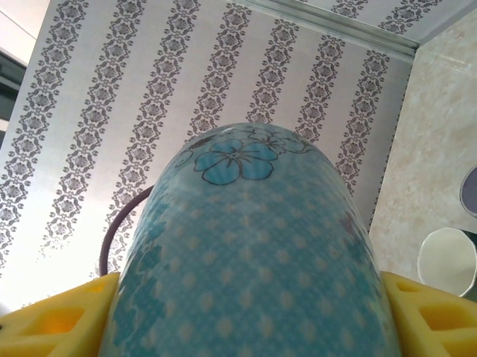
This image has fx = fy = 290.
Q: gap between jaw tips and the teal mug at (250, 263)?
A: About 3.9 centimeters from the teal mug at (250, 263).
